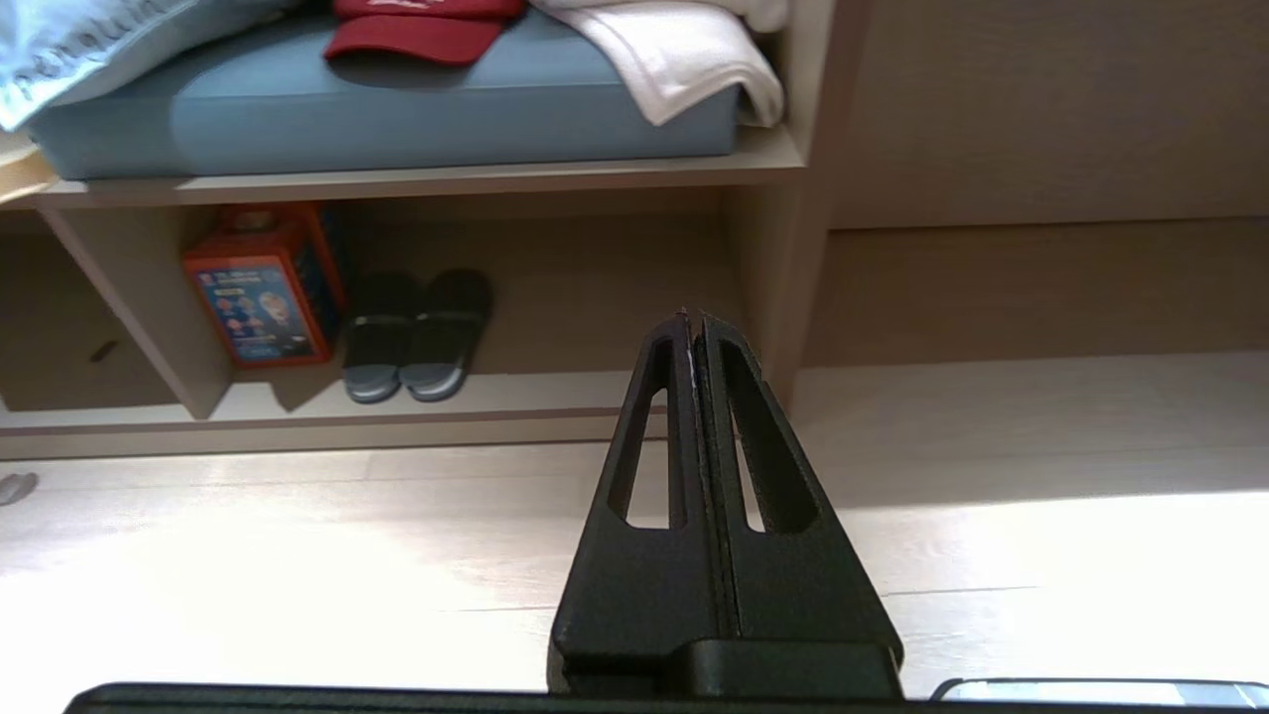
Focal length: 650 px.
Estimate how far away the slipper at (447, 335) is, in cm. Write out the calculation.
Actual size ≈ 10.0 cm
Edge pixels: (414, 325), (476, 344)
Size in pixels = √((476 - 414)² + (344 - 325)²) = 65 px
Distance from the camera = focal length · actual size / size in pixels = 650 · 10.0 / 65 = 100.0 cm
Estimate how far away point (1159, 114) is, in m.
1.137
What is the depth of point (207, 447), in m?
0.946
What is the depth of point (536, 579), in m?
0.808
